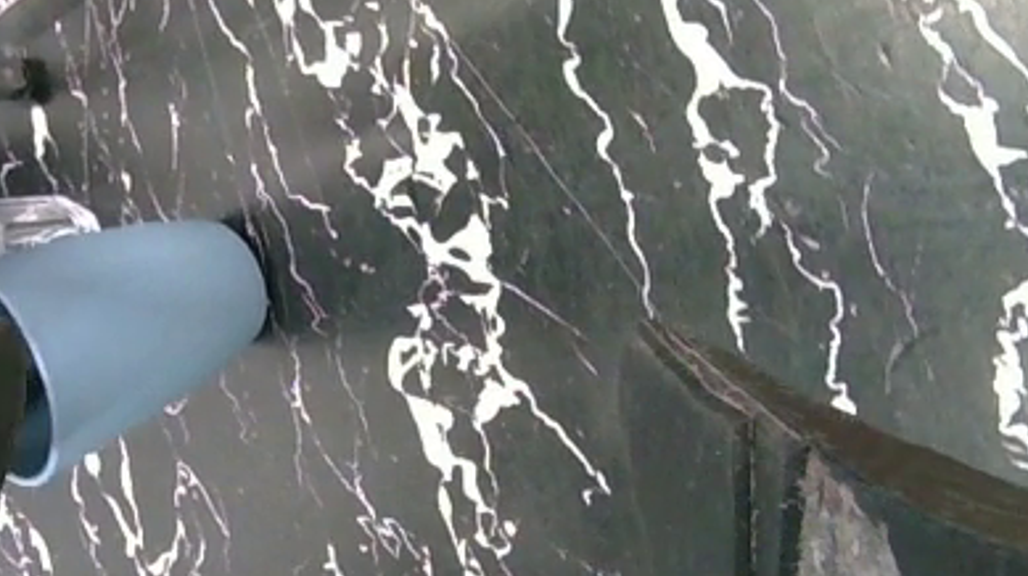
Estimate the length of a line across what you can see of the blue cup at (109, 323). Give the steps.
True size ≈ 7.0 cm
Edge pixels: (64, 238), (157, 413)
Apparent size = √((157 − 64)² + (413 − 238)²) = 198 px
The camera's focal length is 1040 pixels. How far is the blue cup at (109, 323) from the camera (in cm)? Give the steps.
Depth = focal length × true size / apparent size = 1040 × 7.0 / 198 = 36.8 cm
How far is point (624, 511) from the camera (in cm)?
32.2
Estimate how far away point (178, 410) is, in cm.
45.9
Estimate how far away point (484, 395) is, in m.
0.350
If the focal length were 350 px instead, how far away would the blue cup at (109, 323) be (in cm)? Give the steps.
Depth = focal length × true size / apparent size = 350 × 7.0 / 198 = 12.4 cm
